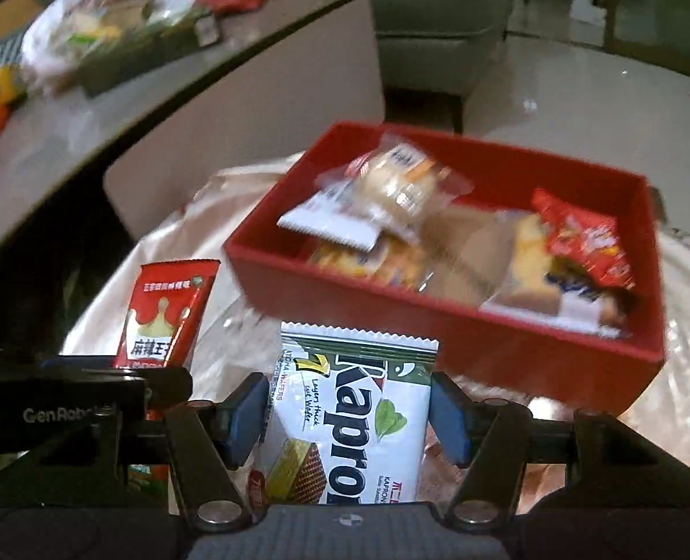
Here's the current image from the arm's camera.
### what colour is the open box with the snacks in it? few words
Red

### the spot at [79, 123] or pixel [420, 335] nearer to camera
pixel [420, 335]

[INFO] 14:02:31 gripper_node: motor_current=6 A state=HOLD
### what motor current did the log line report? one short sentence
The motor current was 6 A.

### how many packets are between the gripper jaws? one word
One

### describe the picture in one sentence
A gripper holds a wafer packet in front of an open red box of wrapped snacks on a shiny cover, with another packet standing to the left.

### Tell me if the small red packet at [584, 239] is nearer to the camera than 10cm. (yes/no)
No

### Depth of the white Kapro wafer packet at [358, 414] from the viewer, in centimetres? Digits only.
12.5

